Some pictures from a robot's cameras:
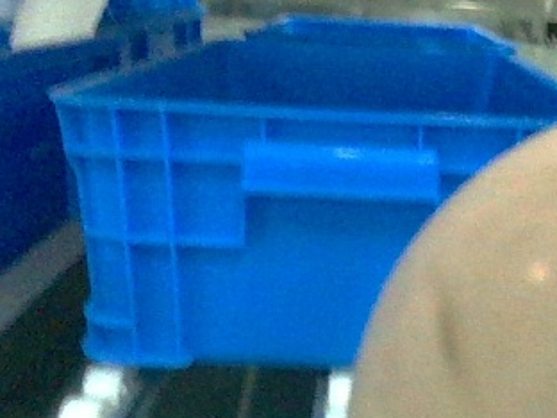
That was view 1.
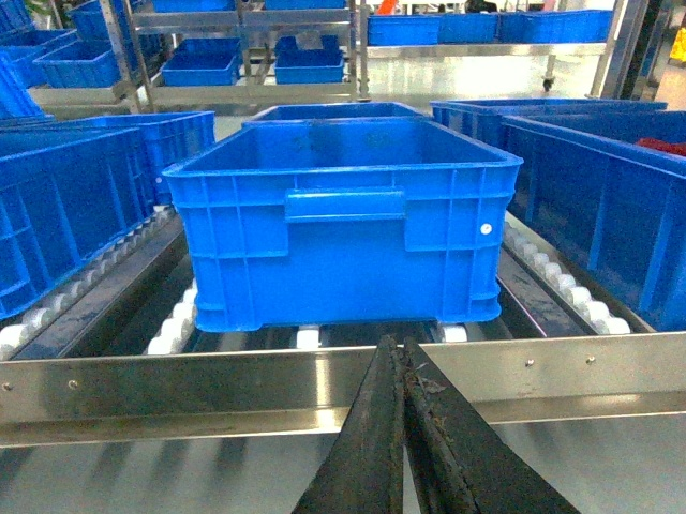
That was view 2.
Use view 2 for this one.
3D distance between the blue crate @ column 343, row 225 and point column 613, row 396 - 30.7 cm.
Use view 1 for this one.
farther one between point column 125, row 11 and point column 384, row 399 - Point column 125, row 11.
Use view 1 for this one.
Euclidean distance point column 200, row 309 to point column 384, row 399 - 37.2 cm.
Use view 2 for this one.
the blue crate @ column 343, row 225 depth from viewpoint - 38.6 cm.
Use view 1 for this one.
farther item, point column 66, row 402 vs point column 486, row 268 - Point column 66, row 402.
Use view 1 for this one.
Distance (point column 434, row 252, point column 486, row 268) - 1.0 cm.
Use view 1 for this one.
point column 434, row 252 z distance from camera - 7.9 cm.
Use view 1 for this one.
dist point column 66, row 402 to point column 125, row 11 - 60.2 cm.
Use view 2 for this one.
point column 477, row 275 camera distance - 41.7 cm.
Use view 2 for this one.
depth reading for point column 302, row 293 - 41.7 cm.
